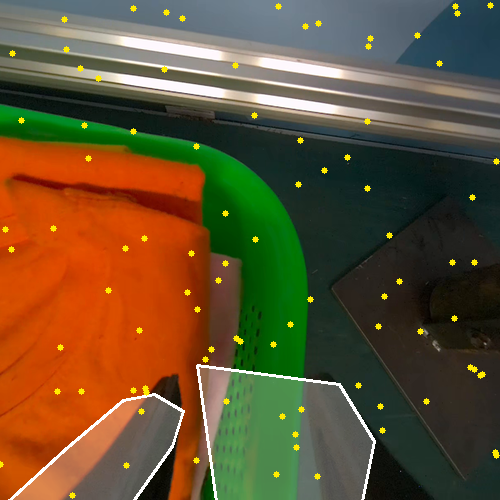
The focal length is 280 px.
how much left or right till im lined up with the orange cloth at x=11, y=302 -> That's 12.4 cm left.
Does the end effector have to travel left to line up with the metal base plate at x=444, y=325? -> nope
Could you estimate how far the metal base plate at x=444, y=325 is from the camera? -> 20.1 cm.
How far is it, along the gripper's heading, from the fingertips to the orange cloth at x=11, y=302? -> 5.5 cm in the pointing direction.
